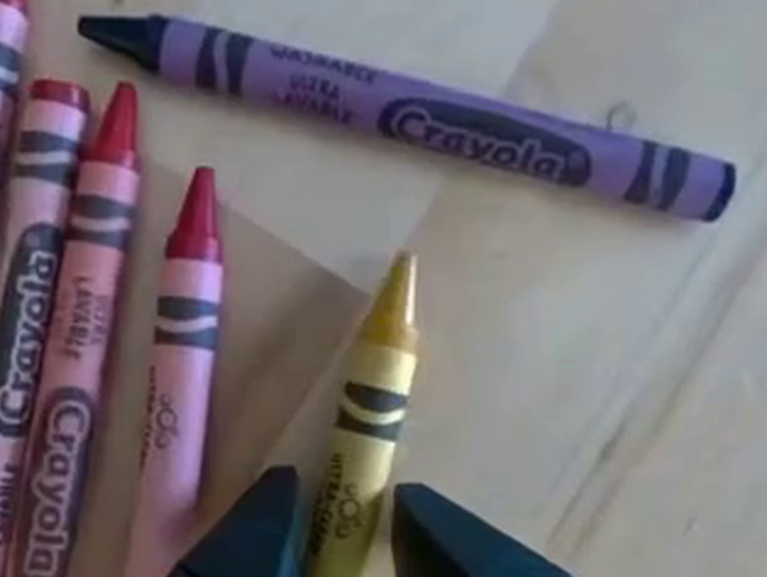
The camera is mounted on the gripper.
**What's the real length of the purple crayon @ (624,167), longest dimension?
A) 9.3 centimeters
B) 14.4 centimeters**
A) 9.3 centimeters

